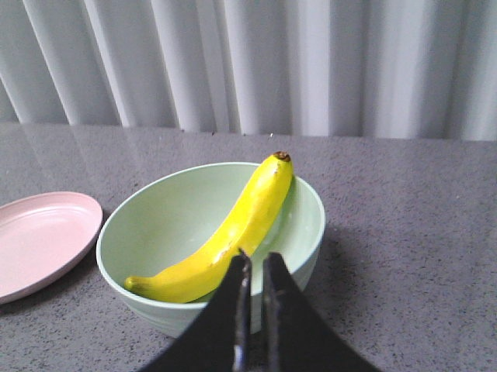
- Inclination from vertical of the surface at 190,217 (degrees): 26°
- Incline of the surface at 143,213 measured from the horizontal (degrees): 73°
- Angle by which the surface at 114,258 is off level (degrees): 75°
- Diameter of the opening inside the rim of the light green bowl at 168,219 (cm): 19 cm
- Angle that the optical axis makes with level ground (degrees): 32°
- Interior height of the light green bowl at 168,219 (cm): 8 cm
